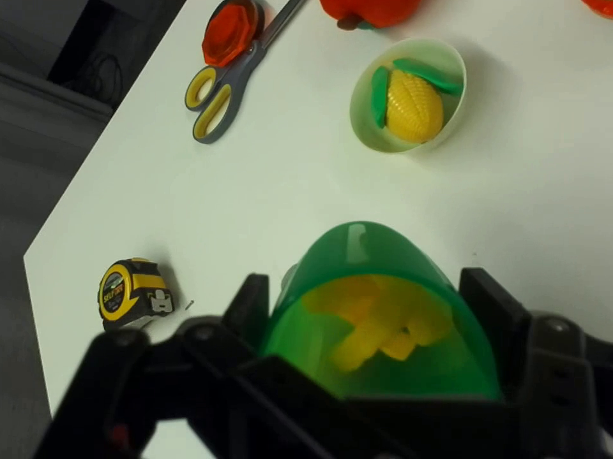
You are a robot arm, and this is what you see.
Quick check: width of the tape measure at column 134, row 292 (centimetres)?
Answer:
7.4 cm
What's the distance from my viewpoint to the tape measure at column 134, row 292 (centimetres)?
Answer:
45.4 cm
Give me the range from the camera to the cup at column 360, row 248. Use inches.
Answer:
6.1 in
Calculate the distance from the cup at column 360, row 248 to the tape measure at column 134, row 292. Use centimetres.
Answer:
34.4 cm
